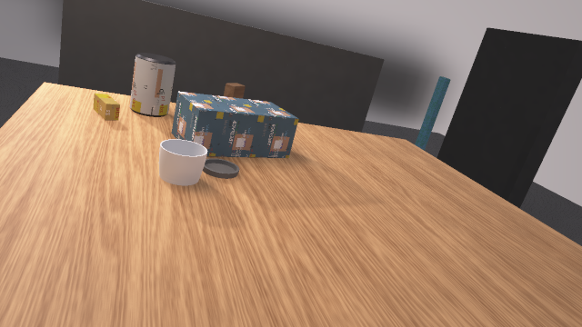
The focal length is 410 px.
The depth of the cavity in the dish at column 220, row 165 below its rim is 0.7 cm.
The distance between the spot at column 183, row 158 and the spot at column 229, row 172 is 10.9 cm.
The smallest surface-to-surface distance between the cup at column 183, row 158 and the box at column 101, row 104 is 20.7 cm.
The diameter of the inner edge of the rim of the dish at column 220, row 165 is 5.0 cm.
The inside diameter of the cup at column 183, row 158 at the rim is 6.0 cm.
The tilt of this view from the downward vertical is 71°.
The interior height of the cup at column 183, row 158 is 4.0 cm.
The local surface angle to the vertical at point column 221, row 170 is 83°.
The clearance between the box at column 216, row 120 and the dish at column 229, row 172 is 2.7 cm.
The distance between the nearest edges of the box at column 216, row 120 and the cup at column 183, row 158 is 5.8 cm.
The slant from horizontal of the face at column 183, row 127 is 90°.
